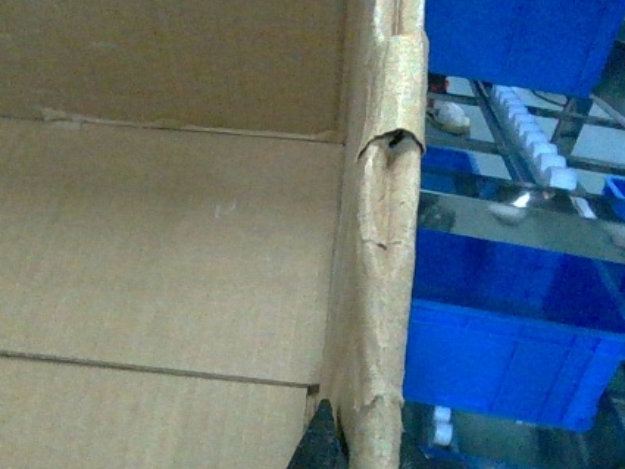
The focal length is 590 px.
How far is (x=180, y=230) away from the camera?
0.304 metres

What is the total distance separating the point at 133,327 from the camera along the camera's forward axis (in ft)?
0.889

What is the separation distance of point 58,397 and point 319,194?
0.532 ft

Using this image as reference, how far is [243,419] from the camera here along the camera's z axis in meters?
0.248

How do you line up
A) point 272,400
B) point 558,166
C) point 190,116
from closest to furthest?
point 272,400 < point 190,116 < point 558,166

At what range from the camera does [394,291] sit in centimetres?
7.8

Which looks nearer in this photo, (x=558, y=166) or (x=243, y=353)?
(x=243, y=353)

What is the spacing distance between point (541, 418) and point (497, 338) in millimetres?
160

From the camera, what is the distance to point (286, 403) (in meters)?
0.252

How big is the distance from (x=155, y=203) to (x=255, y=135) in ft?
0.228

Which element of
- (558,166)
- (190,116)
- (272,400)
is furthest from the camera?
(558,166)

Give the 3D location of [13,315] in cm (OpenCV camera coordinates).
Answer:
(-14.1, 3.8, 27.3)

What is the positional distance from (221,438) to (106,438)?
0.049m

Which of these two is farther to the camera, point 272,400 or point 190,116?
point 190,116

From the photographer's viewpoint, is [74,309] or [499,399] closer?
[74,309]

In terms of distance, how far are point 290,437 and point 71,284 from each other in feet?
0.430

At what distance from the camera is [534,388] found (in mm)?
791

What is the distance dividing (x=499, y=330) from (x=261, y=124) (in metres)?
0.530

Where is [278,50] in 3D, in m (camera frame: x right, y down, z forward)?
(-0.016, -0.087, 0.287)

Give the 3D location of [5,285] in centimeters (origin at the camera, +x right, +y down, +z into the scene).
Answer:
(-15.0, 2.5, 28.2)

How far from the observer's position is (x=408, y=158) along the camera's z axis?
9.3 centimetres

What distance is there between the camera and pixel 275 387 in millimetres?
257

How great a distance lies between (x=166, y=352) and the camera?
10.39 inches
